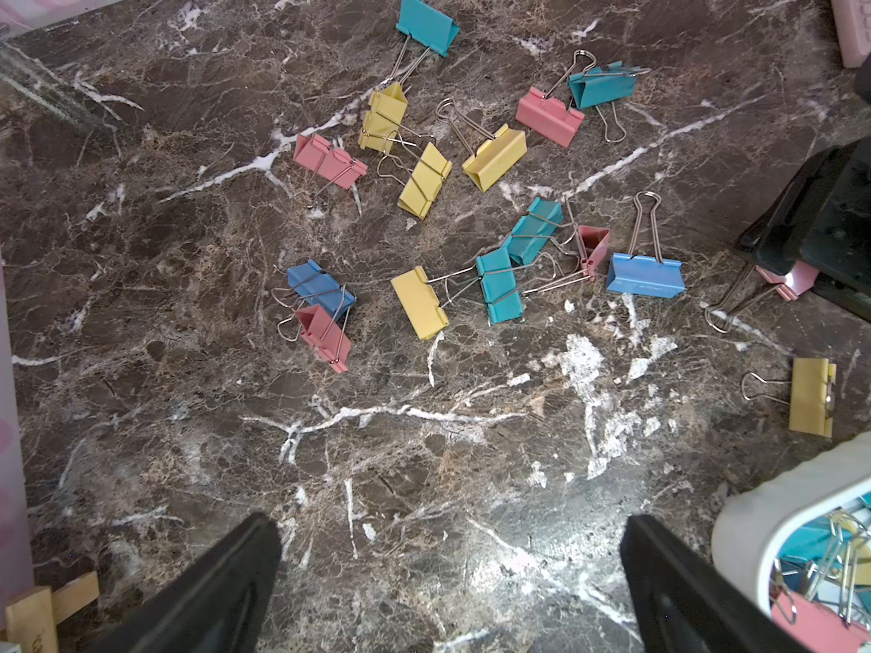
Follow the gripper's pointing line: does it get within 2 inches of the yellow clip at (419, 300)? yes
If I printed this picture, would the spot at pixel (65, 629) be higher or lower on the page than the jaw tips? lower
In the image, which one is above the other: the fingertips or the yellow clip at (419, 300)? the yellow clip at (419, 300)
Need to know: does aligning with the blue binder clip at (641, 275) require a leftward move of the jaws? no
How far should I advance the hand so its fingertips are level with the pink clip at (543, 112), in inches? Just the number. 10.8
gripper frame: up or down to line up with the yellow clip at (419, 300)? down
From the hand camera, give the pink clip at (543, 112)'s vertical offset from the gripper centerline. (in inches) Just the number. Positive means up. +3.9
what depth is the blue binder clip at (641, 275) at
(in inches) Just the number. 10.8
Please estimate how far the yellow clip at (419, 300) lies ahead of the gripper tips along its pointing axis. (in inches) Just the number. 7.8
